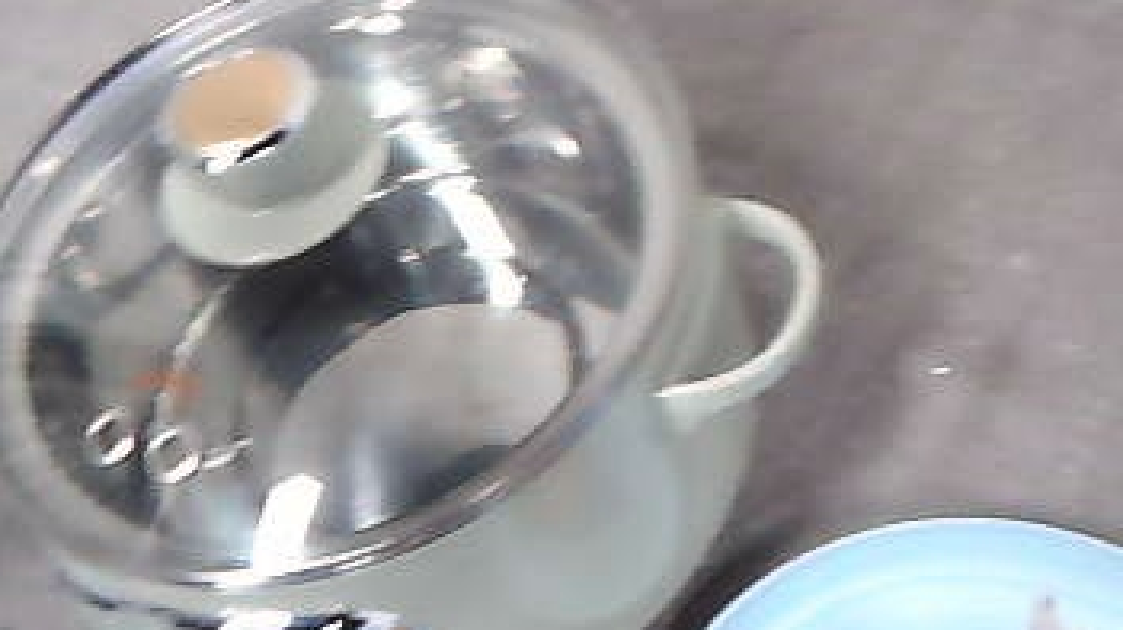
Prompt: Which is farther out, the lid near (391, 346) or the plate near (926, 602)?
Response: the lid

